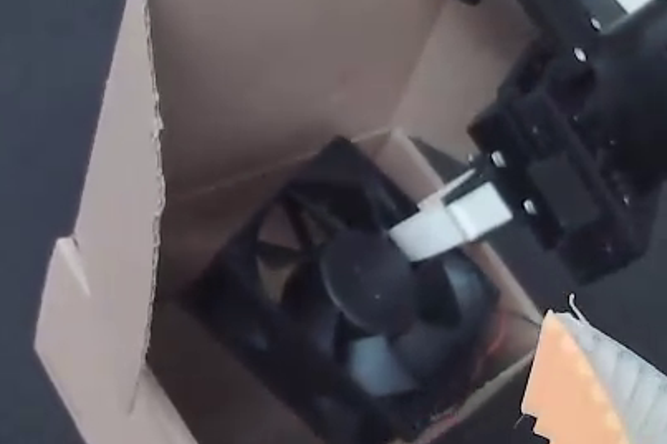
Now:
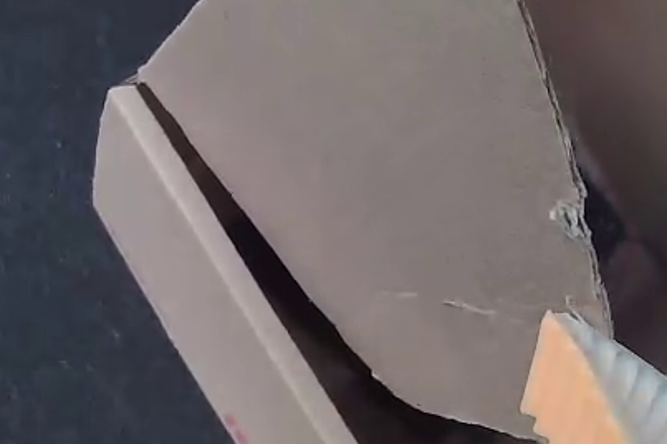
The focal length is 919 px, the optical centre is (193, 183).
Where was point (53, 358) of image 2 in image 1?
[2, 442]
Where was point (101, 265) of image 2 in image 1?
[37, 388]
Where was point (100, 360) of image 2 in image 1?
out of view
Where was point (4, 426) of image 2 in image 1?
out of view
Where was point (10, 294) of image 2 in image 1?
out of view
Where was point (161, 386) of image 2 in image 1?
out of view
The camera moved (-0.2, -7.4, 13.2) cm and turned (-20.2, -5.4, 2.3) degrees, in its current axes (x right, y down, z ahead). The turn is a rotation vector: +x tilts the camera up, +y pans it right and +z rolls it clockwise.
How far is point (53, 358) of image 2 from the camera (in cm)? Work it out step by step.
In image 1: (2, 442)
Lens distortion: too large to triangulate
Depth by eye ≈ 26.1 cm
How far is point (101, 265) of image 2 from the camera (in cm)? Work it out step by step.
In image 1: (37, 388)
Lens distortion: too large to triangulate
Depth by eye ≈ 27.3 cm
